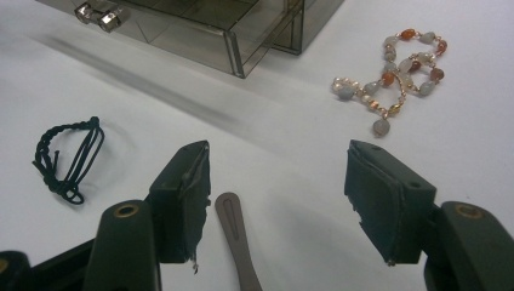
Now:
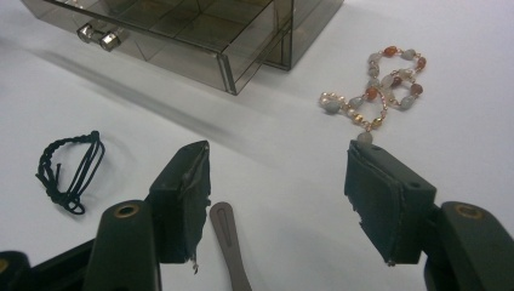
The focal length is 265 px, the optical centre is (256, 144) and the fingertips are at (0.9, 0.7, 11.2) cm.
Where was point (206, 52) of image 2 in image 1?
[212, 30]
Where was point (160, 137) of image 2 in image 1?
[163, 124]
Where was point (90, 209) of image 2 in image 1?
[89, 198]
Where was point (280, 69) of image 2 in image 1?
[290, 53]
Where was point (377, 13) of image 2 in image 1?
out of view
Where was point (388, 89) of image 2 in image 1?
[406, 74]
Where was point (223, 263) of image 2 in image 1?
[230, 257]
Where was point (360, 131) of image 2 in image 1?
[376, 118]
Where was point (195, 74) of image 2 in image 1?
[200, 56]
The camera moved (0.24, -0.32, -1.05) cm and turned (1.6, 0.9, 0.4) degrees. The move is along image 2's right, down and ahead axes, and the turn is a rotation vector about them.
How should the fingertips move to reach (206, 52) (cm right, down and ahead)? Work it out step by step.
Same point in image 1: (212, 30)
Lens distortion: small
With the camera's turn undone = (212, 30) rotated by (-1.6, -0.9, -0.4) degrees = (207, 39)
Shift in y = 39 - 52 = -13 px
Pixels from centre = 39 - 144 = -105 px
Depth = (focal length * move down - pixels from centre * move ahead) / shift = (265 * (-0.32) - (-105) * (-1.05)) / (-13) = (-84.8 - 110.25) / (-13) = -195.05 / (-13) = 15.0 cm
Right of the camera = (x - centre x) * depth / focal length = (206 - 256) * 15.0 / 265 = -2.8 cm
Down from the camera = (y - centre y) * depth / focal length = (52 - 144) * 15.0 / 265 = -5.2 cm
Offset = (right, down, depth) - fingertips = (-2.8, -5.2, 15.0) - (0.9, 0.7, 11.2) = (-3.7, -5.9, 3.8) cm
Would the fingertips close on that exact spot? no
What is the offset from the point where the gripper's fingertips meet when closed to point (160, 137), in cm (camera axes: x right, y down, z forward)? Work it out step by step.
Same point in image 1: (163, 124)
Lens distortion: small
With the camera's turn undone = (163, 124) rotated by (-1.6, -0.9, -0.4) degrees = (158, 132)
Shift in y = 132 - 137 = -5 px, too small to triangulate
Estimated depth: about 19.0 cm
Right of the camera = (x - centre x) * depth / focal length = (160 - 256) * 19.0 / 265 = -6.9 cm
Down from the camera = (y - centre y) * depth / focal length = (137 - 144) * 19.0 / 265 = -0.5 cm
Offset = (right, down, depth) - fingertips = (-6.9, -0.5, 19.0) - (0.9, 0.7, 11.2) = (-7.8, -1.2, 7.8) cm
Would the fingertips close on that exact spot? no
